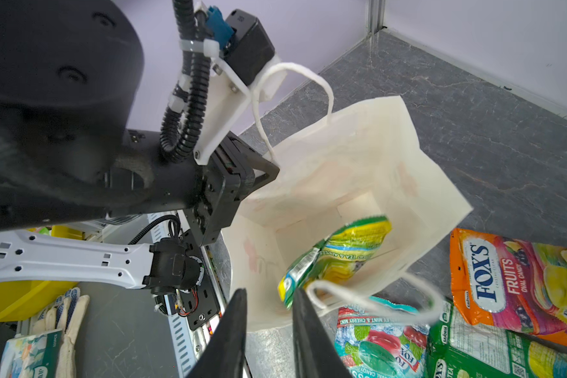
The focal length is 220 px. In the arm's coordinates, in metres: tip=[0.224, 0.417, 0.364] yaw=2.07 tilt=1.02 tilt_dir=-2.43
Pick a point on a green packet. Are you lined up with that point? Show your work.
Green packet: at (477, 351)
Where the gripper would land if lowered vertically: (333, 306)
Offset right in the picture ≈ 0.177 m
Offset up in the picture ≈ -0.051 m
Picture right, in the arm's axes = (cos(yaw), sin(yaw)) = (cos(2.07), sin(2.07)) = (-0.479, 0.878)
Picture up, in the arm's axes = (-sin(yaw), cos(yaw)) = (-0.878, -0.479)
Move = offset right * picture right + offset up * picture up = 0.177 * (-0.479, 0.878) + (-0.051) * (-0.878, -0.479) = (-0.040, 0.180) m
Goal = tip + move = (0.224, 0.417) + (-0.040, 0.180) = (0.184, 0.597) m
Distance to move = sqrt((-0.040)^2 + 0.180^2) = 0.184 m
Lined up (within 0.02 m)? 0.184 >= 0.02, so no
